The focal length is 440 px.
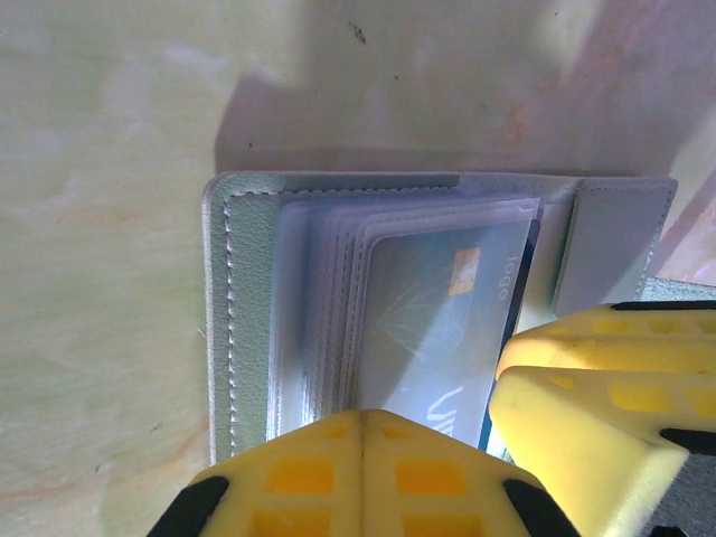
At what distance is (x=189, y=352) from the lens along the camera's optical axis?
0.272 feet

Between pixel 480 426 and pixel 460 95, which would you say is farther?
pixel 480 426

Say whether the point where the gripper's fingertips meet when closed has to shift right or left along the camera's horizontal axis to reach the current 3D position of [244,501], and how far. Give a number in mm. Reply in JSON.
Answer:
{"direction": "left", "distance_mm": 16}

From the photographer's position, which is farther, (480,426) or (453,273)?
(480,426)

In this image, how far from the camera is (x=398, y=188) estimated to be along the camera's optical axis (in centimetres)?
9.5

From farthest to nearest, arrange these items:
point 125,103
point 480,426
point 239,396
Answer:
point 480,426 > point 239,396 > point 125,103

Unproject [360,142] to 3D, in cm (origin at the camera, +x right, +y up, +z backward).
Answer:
(0.1, 2.5, -8.8)

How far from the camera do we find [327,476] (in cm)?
6.6

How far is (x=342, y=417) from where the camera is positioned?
3.34 inches

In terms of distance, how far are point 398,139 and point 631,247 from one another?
0.104m

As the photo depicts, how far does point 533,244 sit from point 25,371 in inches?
4.49

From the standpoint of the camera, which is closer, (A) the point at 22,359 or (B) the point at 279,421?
(A) the point at 22,359

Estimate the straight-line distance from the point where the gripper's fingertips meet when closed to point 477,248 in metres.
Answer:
0.043

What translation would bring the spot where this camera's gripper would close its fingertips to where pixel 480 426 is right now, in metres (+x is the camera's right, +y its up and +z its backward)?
(0.034, -0.016, -0.032)

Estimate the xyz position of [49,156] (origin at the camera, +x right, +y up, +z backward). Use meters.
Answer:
(-0.043, 0.016, -0.061)

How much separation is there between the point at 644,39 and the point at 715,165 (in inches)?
3.60

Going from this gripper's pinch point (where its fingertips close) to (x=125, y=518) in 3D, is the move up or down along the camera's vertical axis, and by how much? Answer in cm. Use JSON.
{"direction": "down", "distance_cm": 2.1}

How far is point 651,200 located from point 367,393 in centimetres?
12.1

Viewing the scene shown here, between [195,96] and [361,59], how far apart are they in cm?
3.2

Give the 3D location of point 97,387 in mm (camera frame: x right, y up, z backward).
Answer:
(-45, -21, -76)

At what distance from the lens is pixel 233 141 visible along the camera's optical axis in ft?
0.243

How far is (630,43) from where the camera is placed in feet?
0.408

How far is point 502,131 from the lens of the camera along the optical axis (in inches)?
4.27

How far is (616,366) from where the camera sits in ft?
0.361

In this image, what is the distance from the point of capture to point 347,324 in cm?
8.4

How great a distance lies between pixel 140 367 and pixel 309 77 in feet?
0.197

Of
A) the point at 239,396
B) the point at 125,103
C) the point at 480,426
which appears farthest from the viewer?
the point at 480,426
